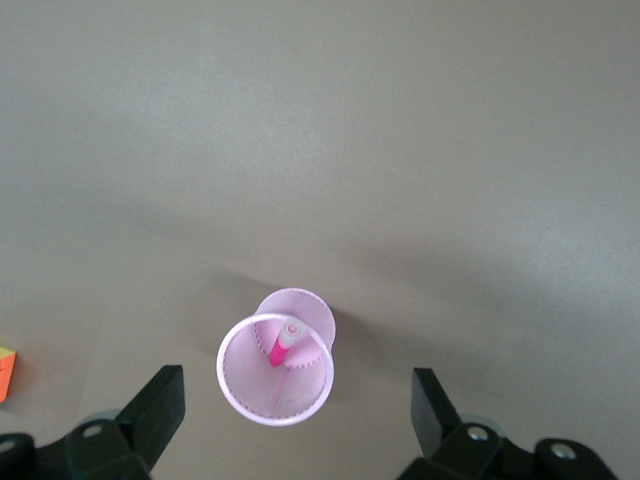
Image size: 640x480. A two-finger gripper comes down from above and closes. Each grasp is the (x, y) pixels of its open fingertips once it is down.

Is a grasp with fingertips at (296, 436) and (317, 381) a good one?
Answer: No

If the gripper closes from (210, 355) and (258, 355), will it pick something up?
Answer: Yes

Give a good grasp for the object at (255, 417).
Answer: [[272, 334], [339, 323]]

